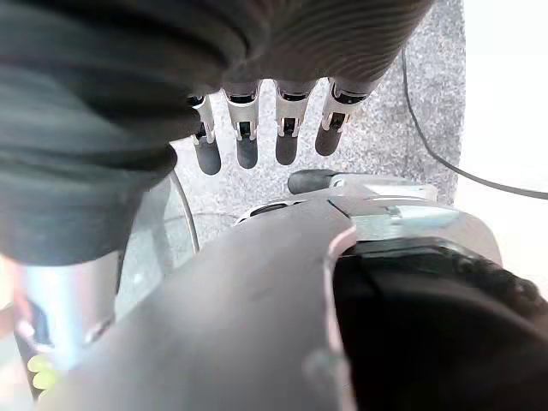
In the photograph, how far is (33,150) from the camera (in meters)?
0.041

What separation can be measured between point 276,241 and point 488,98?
2.368ft

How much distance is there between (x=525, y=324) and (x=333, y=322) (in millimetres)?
51

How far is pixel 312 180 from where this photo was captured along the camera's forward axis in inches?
24.27

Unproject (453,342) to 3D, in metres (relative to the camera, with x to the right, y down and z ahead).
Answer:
(0.050, 0.032, 0.071)

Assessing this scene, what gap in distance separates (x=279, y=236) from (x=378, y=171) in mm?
597

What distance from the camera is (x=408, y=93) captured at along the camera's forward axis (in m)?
0.611

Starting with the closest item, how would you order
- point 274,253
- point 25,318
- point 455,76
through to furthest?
point 25,318, point 274,253, point 455,76

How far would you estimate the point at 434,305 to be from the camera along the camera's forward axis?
0.081 m

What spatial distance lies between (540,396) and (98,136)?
0.324ft

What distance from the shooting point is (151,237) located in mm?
785

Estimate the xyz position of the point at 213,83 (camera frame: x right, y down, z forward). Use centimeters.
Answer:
(-1.1, -3.1, 6.1)

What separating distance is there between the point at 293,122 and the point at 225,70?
0.093m

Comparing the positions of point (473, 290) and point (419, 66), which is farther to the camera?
point (419, 66)

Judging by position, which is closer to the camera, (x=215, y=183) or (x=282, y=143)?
(x=282, y=143)

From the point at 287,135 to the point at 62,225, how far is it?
5.35 inches

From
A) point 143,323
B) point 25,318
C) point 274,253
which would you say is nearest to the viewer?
point 25,318

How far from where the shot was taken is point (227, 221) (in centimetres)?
72.5

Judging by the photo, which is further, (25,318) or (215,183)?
(215,183)

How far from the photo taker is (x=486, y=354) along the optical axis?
67 mm

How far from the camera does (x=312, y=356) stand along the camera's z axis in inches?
2.50

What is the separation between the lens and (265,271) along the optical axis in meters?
0.095

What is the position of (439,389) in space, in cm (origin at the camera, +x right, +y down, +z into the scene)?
(4.0, 3.8, 6.2)
